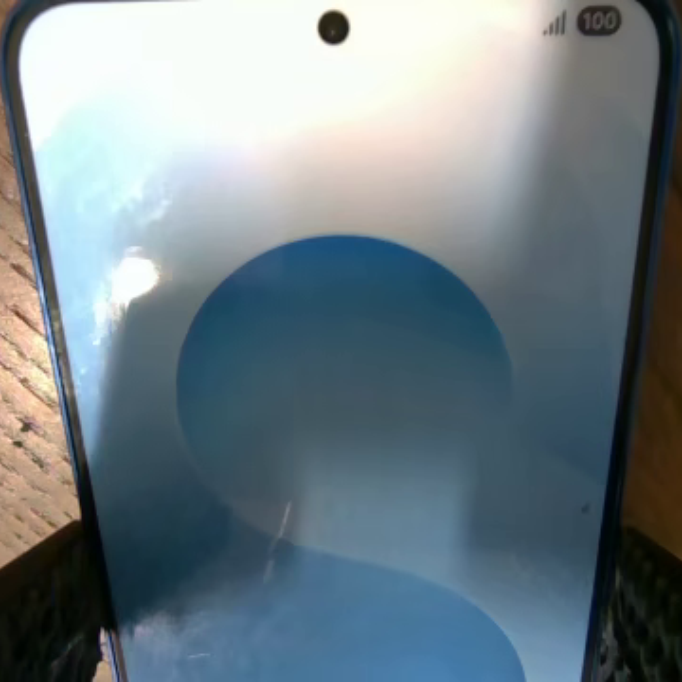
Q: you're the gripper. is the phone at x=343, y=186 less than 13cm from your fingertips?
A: Yes
